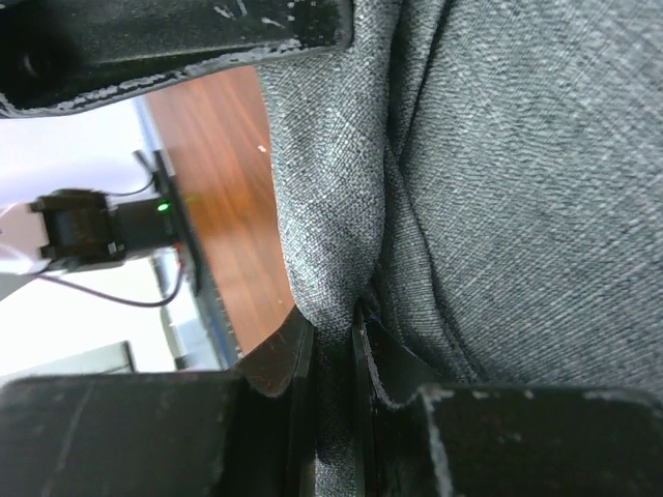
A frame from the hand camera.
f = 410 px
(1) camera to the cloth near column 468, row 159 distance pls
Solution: 9.4 centimeters
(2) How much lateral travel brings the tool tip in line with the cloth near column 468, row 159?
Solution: 3.1 centimeters to the right
